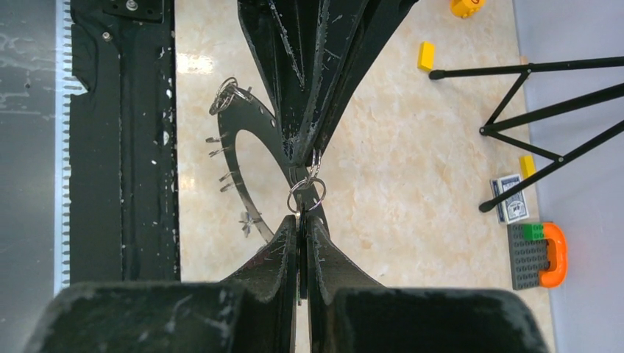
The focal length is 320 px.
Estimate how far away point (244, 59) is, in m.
0.468
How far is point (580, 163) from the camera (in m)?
0.627
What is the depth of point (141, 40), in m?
0.417
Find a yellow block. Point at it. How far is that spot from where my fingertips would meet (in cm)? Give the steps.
Where the fingertips would meet: pixel (303, 222), depth ≈ 14.9 cm
Yellow block: pixel (427, 49), depth ≈ 58.6 cm
Forward = object depth - fingertip depth = 58.6 - 14.9 = 43.7 cm
Right of the fingertips ≈ 21.8 cm
Down from the fingertips ≈ -26.0 cm
Straight-line distance = √(forward² + right² + down²) = √(43.7² + 21.8² + (-26.0)²) = 55.3 cm
